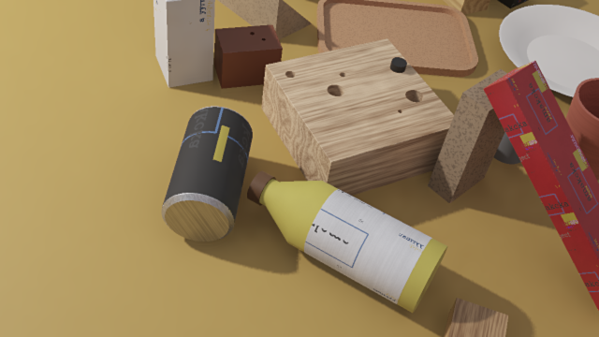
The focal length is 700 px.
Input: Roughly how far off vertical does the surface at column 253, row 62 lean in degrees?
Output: 0
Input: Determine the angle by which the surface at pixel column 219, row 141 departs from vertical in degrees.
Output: 79
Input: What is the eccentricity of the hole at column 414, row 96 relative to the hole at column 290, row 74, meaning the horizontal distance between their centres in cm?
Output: 13.2
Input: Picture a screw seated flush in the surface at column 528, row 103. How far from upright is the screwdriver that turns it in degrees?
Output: 36
